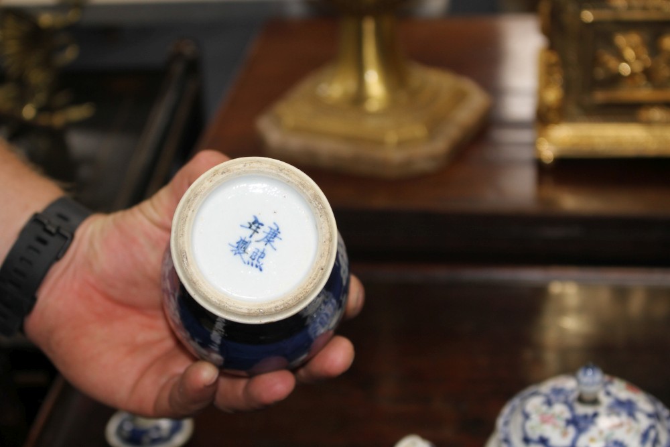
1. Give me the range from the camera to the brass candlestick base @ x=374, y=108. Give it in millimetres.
About 949 mm.
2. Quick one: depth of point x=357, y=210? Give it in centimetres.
About 88 cm.
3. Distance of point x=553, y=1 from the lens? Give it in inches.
About 35 in.
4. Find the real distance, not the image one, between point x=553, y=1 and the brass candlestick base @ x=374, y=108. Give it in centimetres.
About 15 cm.
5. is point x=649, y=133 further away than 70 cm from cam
Yes.
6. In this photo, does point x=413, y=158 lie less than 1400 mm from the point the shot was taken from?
Yes.
